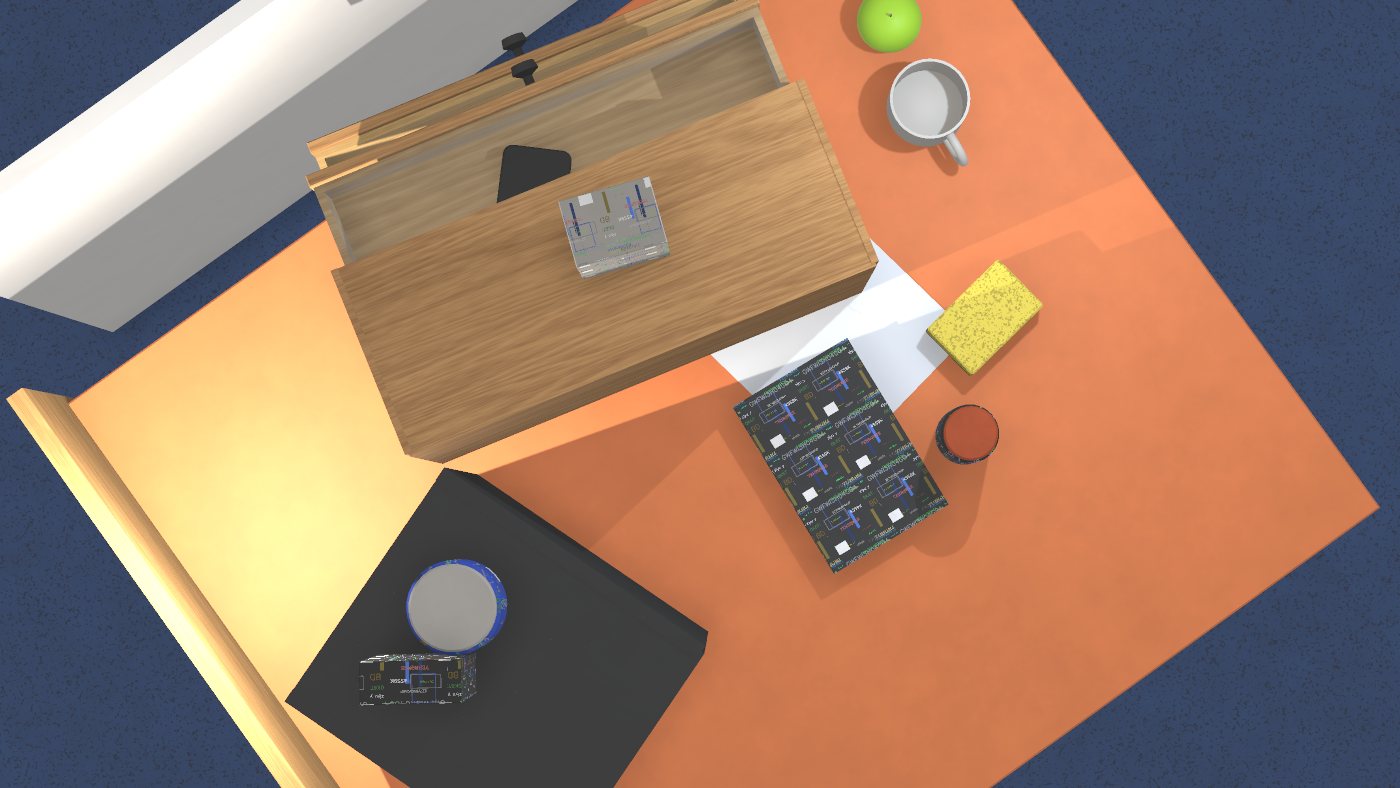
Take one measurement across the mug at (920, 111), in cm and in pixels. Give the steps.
Real size ~ 8.6 cm
Endpoints: (887, 110), (966, 113)
Size in the image = sqrt((966 - 887)**2 + (113 - 110)**2) = 79 px
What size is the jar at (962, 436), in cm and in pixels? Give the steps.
Real size ~ 6.6 cm
Endpoints: (939, 448), (995, 421)
Size in the image = sqrt((995 - 939)**2 + (448 - 421)**2) = 62 px
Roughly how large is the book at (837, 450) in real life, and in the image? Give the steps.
Real size ~ 21.1 cm
Endpoints: (789, 372), (891, 538)
Size in the image = sqrt((891 - 789)**2 + (538 - 372)**2) = 195 px
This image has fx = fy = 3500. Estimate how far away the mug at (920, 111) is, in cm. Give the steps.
Distance = focal length * real size / size in the image = 3500 * 8.6 / 79 = 381.0 cm
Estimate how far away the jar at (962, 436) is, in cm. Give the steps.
Distance = focal length * real size / size in the image = 3500 * 6.6 / 62 = 372.6 cm
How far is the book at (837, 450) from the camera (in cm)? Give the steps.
Distance = focal length * real size / size in the image = 3500 * 21.1 / 195 = 378.7 cm
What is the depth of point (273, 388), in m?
3.83
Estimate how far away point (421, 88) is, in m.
4.62
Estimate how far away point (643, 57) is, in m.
3.46
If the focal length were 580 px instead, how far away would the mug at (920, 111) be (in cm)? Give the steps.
Distance = focal length * real size / size in the image = 580 * 8.6 / 79 = 63.1 cm
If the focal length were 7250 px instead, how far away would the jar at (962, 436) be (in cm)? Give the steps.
Distance = focal length * real size / size in the image = 7250 * 6.6 / 62 = 771.8 cm
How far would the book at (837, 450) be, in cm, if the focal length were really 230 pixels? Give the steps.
Distance = focal length * real size / size in the image = 230 * 21.1 / 195 = 24.9 cm
